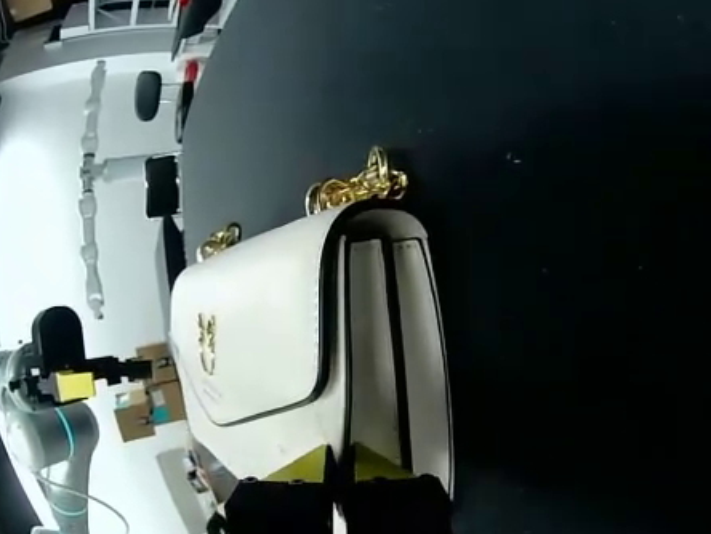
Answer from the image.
[INFO] the spot at pixel column 116, row 244 depth value: 229.6 cm
[INFO] estimated 3D distance, the spot at pixel column 117, row 351 to the bag at pixel column 287, row 337: 285.7 cm
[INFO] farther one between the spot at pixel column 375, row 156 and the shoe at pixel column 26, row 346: No shoe in view
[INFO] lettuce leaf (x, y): Not found
